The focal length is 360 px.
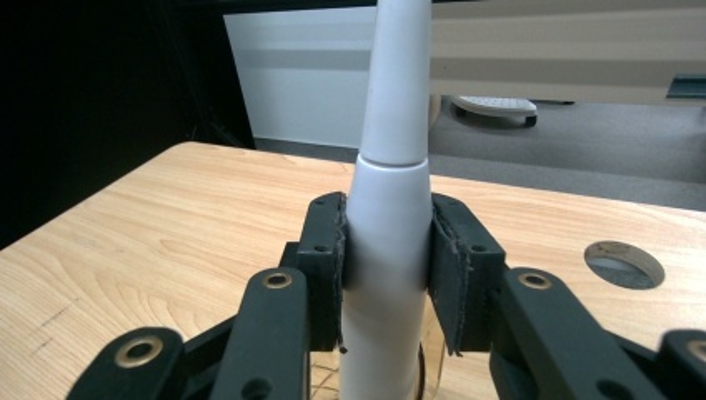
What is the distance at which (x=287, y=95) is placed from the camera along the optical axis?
1.529 metres

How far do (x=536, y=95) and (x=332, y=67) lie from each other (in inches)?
28.36

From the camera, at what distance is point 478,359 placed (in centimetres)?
22.2

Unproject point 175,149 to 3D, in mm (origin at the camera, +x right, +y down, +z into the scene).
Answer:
(-253, -75, 519)

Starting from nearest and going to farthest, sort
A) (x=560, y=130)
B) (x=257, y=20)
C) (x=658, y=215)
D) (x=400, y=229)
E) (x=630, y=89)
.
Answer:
(x=400, y=229) < (x=658, y=215) < (x=630, y=89) < (x=257, y=20) < (x=560, y=130)

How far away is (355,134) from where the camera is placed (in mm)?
1491

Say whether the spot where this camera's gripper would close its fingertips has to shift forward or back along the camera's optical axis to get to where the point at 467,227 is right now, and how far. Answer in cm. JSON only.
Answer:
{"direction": "back", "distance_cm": 2.7}

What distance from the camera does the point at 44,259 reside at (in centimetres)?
34.9

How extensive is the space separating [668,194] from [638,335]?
1248mm

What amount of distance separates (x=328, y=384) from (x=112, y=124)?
1350mm

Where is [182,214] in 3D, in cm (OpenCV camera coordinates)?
(-18.0, 1.4, 38.4)

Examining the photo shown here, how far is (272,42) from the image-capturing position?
141.5cm

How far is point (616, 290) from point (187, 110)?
4.814ft

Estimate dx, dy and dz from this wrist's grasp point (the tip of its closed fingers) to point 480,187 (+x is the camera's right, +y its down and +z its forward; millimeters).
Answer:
(120, -22, 249)

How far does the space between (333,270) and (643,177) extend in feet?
5.001

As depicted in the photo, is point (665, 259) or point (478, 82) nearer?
point (665, 259)

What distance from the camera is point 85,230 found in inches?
14.97

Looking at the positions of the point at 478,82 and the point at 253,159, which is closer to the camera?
the point at 253,159

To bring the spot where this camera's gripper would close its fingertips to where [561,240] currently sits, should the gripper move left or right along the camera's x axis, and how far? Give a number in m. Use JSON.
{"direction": "right", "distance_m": 0.163}

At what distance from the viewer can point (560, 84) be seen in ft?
3.570

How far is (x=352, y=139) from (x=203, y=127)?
59.1 cm

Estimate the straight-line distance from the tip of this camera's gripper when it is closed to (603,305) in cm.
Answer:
21.5

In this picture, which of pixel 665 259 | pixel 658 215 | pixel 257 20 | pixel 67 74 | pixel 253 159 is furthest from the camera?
pixel 257 20

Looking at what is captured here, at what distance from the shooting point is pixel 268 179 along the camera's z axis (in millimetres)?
420

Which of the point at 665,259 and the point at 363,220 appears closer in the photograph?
the point at 363,220

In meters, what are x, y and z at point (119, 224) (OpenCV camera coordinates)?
(-0.248, 0.025, 0.383)

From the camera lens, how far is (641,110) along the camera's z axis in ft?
5.242
